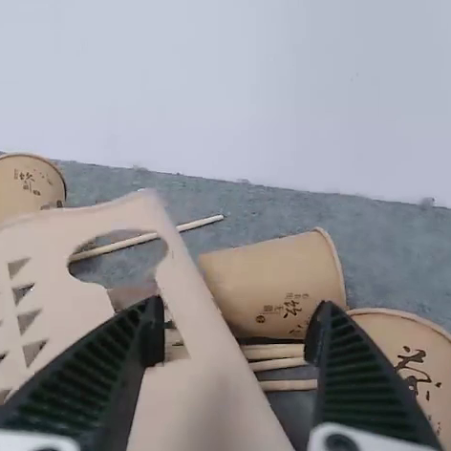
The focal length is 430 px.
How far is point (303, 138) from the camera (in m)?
0.463
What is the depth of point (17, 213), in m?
0.286
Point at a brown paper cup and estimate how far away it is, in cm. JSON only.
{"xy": [268, 286], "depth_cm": 26.8}
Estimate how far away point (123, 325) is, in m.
0.111
